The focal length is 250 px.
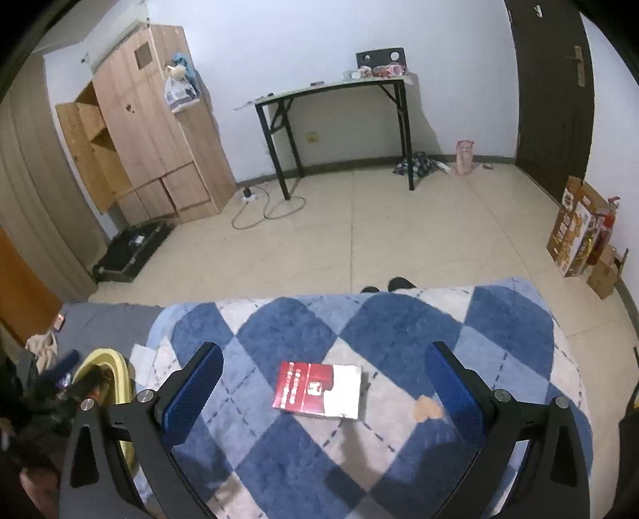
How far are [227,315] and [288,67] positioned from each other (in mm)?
1705

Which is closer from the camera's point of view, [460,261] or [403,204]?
[460,261]

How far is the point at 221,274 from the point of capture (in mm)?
1192

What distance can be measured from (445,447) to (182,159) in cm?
186.8

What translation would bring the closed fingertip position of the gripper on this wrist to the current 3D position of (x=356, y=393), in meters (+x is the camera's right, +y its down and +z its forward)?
(0.030, 0.080, 0.086)

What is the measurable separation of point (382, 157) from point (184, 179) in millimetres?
1467

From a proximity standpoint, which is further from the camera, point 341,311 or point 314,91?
point 314,91

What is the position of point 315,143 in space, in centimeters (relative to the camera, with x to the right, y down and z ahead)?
(-5.8, -95.8, 164.9)

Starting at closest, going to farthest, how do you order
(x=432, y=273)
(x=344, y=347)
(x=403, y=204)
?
(x=344, y=347) → (x=432, y=273) → (x=403, y=204)

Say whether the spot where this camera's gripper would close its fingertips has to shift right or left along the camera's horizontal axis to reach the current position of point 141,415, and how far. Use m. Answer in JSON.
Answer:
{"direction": "left", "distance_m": 0.057}

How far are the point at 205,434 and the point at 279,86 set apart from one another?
1.869 m

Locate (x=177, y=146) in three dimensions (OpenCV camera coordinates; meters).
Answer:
(-0.983, -0.849, 1.291)

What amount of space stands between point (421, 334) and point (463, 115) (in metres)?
1.862

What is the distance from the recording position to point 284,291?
1.021 meters

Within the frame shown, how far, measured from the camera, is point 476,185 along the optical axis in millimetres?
1327

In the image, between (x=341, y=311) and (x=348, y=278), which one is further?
(x=348, y=278)

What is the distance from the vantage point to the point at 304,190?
165.2 centimetres

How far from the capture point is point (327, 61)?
46.66 inches

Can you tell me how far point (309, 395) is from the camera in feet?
0.731

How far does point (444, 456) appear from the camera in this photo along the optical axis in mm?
153

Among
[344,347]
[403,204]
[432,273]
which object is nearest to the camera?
[344,347]

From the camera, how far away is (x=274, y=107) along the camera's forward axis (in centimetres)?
145.5

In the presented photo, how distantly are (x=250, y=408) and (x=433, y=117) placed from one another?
6.309ft

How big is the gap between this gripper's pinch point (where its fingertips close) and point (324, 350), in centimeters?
15.2

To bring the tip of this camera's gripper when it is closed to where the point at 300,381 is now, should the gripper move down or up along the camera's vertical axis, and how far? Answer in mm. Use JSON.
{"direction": "down", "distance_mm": 75}

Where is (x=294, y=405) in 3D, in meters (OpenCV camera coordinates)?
(-0.028, 0.132, 0.220)

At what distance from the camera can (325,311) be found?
0.310 metres
